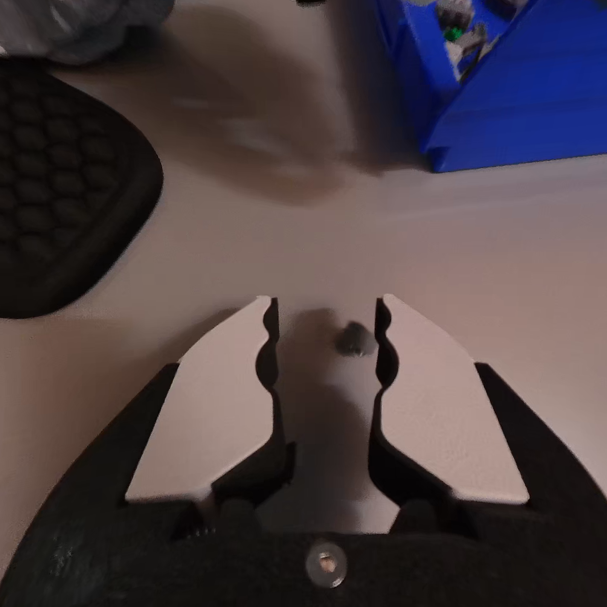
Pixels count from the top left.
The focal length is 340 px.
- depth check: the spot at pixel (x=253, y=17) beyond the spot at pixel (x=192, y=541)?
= yes
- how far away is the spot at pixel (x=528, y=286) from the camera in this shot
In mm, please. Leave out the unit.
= 183
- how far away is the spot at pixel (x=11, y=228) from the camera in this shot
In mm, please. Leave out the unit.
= 176
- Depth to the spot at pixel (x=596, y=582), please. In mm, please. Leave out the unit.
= 46
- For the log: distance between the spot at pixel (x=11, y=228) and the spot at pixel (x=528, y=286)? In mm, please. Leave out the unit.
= 264
